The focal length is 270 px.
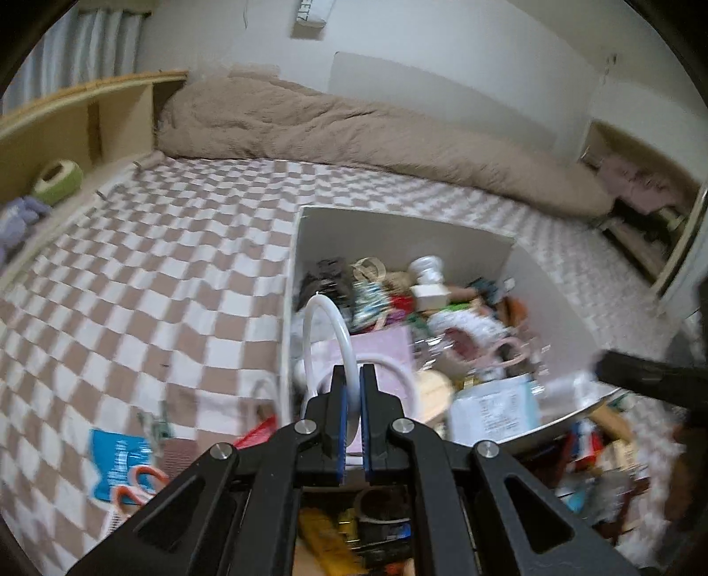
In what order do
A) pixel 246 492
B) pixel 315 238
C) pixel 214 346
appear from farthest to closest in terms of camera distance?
pixel 315 238, pixel 214 346, pixel 246 492

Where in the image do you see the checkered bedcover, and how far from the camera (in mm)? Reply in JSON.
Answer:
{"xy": [155, 266], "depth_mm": 316}

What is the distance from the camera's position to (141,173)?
1.662 feet

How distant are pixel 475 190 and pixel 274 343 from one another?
33.55 inches

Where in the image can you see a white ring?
(330, 324)

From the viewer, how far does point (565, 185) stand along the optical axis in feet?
2.569

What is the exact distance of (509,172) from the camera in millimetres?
752

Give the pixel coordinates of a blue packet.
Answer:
(117, 461)

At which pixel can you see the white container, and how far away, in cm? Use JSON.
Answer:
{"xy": [401, 222], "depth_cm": 31.0}

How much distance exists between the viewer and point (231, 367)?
24.9 cm

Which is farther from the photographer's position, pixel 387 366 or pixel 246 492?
pixel 387 366

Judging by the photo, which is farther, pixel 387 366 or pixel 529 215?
pixel 529 215

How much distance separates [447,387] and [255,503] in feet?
0.569

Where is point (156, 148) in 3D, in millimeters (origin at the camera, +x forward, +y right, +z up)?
(588, -612, 488)

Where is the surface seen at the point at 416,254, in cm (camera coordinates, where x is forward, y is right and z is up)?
(34.3, 8.5, 6.4)

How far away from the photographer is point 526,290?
1.047 ft

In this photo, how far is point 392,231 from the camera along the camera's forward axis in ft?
1.040

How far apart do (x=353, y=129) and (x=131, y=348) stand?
2.663ft

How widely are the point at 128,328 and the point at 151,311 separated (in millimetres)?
38

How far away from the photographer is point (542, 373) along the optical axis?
0.796 ft

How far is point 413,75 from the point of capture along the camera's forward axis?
2.538 ft
